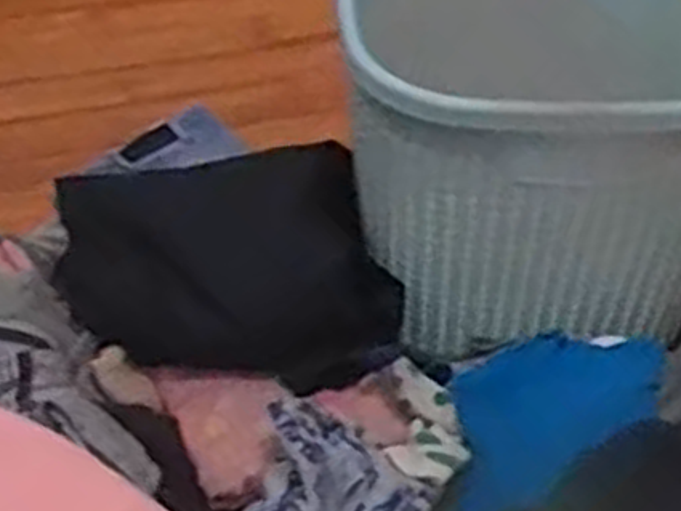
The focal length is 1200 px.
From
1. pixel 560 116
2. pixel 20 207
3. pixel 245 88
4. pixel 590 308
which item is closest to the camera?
pixel 560 116

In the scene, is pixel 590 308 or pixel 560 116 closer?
pixel 560 116

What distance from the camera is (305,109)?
1.725 metres

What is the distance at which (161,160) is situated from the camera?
1.285 meters

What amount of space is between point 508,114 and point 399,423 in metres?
0.294

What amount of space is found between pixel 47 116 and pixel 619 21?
78.4 cm

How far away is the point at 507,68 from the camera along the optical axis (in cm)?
147.2

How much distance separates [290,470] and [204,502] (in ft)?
0.300

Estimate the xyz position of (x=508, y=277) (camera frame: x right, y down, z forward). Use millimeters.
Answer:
(160, 22, 1139)

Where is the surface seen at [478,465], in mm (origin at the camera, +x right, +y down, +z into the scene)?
(119, 181, 1025)

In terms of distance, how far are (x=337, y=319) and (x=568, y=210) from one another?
0.257m

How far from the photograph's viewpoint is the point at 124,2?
183.3cm

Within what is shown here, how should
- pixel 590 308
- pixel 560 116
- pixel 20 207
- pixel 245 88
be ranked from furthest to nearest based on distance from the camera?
pixel 245 88 > pixel 20 207 > pixel 590 308 > pixel 560 116

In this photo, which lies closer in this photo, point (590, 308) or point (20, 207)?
point (590, 308)

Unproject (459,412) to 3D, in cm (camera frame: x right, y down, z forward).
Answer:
(10.7, 14.2, 107.2)

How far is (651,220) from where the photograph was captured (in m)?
1.095

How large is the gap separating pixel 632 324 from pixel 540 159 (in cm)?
21.3

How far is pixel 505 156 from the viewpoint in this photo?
1.053 m

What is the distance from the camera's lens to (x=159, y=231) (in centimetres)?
119.3

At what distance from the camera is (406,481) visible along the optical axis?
3.329 ft

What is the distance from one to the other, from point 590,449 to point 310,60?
0.930m

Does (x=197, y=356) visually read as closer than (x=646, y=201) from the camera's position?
No

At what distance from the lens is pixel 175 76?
1.753 metres
